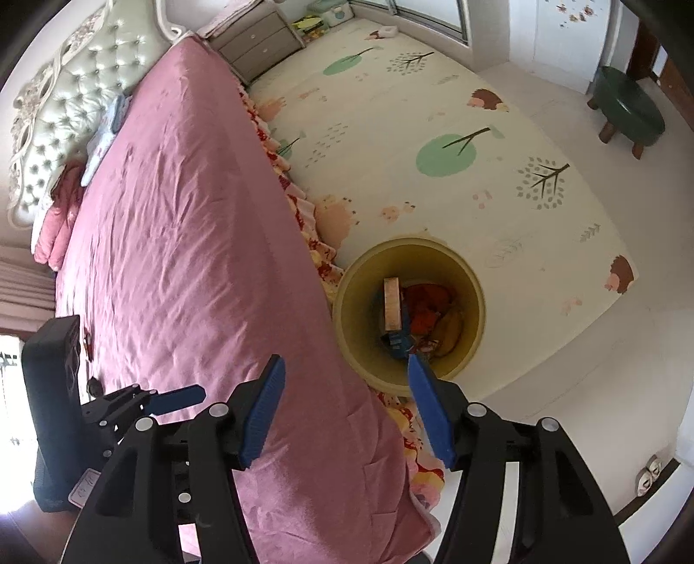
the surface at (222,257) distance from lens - 32cm.
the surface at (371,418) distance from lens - 36cm.
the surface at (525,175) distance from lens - 62cm.
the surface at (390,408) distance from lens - 45cm.
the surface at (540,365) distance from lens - 56cm.
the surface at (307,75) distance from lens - 99cm.
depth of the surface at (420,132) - 76cm.
